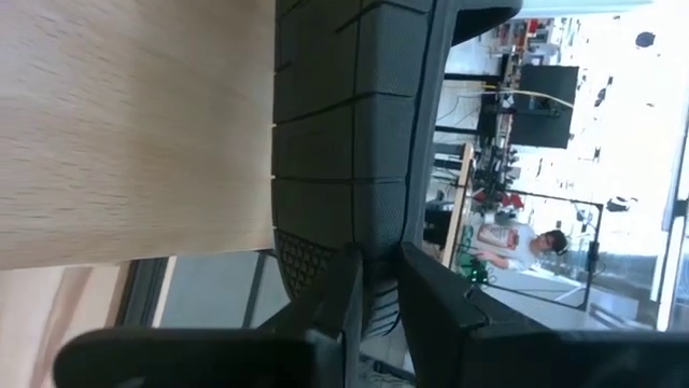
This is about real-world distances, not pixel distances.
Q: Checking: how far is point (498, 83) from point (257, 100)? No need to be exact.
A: Roughly 299 centimetres
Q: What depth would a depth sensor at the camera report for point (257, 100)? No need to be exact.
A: Roughly 17 centimetres
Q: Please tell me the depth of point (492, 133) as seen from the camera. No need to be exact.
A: Roughly 270 centimetres
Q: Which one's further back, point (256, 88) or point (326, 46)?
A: Point (256, 88)
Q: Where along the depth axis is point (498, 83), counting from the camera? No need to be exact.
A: Roughly 275 centimetres
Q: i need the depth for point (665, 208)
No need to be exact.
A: Roughly 279 centimetres
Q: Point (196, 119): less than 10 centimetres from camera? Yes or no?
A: No
